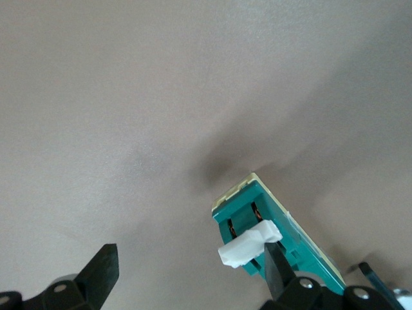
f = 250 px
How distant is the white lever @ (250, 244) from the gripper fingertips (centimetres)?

4.0

